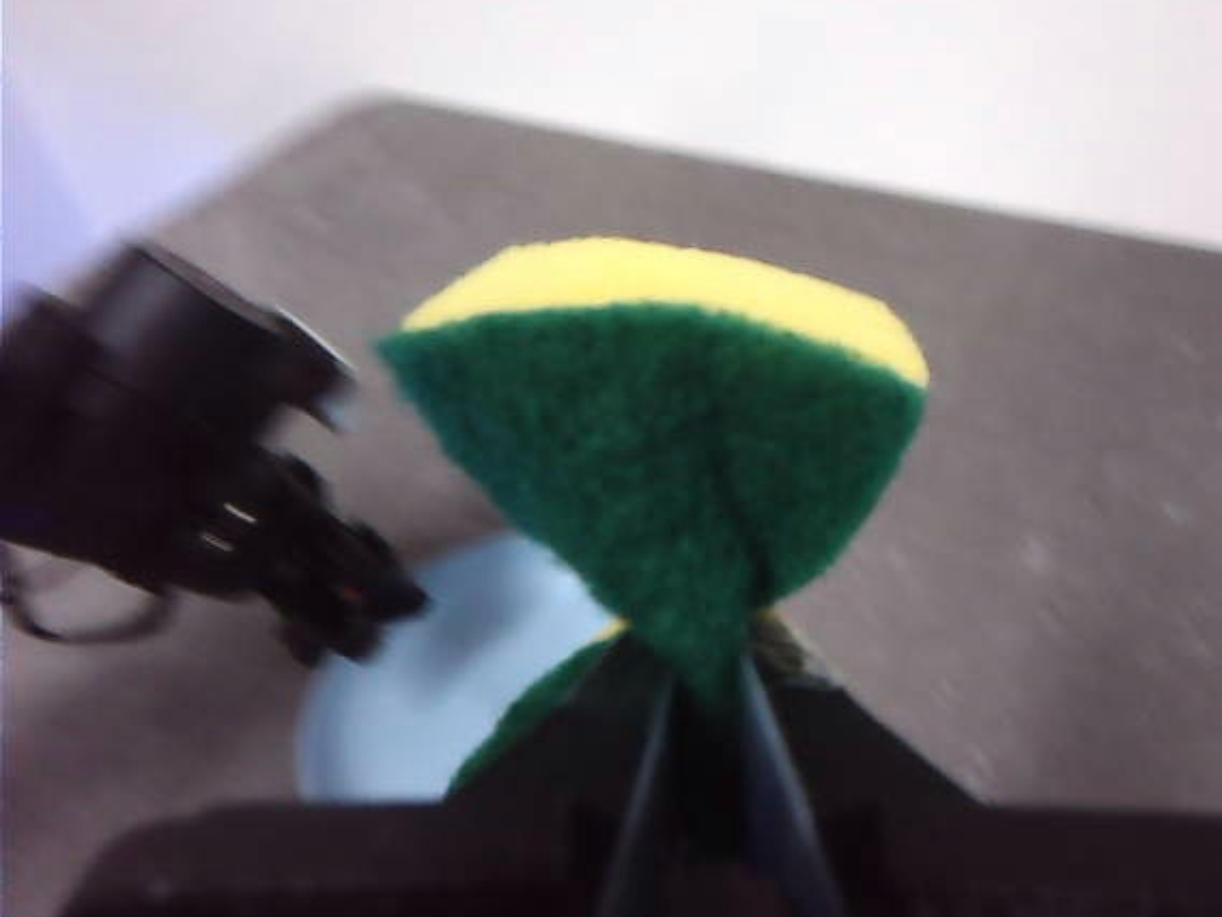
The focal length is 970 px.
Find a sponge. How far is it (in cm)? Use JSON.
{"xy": [691, 420], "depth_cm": 10.2}
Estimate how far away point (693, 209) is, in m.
0.804
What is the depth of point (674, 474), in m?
0.104
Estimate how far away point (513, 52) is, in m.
0.877
